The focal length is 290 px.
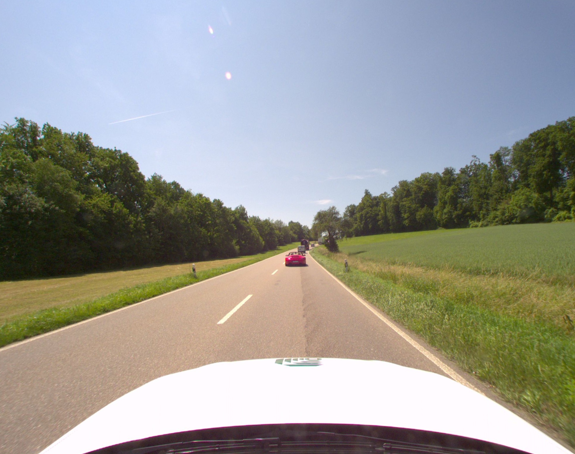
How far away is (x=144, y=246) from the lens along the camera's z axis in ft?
190

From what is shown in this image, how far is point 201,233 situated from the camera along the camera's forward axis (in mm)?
76521

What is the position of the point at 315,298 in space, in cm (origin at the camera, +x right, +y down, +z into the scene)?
(89, 221, 880)

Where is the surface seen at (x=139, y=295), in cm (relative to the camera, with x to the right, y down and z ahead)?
(-515, 237, 999)

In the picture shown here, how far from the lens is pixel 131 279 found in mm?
26365

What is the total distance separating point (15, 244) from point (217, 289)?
133ft

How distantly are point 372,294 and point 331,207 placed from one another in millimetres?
58708

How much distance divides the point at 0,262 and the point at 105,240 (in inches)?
694

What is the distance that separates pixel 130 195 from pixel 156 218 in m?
6.79

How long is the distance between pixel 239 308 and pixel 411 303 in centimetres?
418

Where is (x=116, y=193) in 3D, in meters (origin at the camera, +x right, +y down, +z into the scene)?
(-35.96, -6.75, 62.31)

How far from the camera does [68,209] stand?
45.3 m

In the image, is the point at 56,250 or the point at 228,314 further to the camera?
the point at 56,250

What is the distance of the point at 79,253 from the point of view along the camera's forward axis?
43951 millimetres

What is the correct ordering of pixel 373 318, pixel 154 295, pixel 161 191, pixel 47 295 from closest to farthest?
pixel 373 318 < pixel 154 295 < pixel 47 295 < pixel 161 191

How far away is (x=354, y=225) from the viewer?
219 ft

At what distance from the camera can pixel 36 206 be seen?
39.8 m

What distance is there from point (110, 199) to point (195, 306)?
181 feet

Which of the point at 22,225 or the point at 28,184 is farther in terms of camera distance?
the point at 28,184

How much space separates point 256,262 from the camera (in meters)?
35.2

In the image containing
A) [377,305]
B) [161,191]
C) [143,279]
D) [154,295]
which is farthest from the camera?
[161,191]

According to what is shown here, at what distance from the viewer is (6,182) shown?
40935 mm
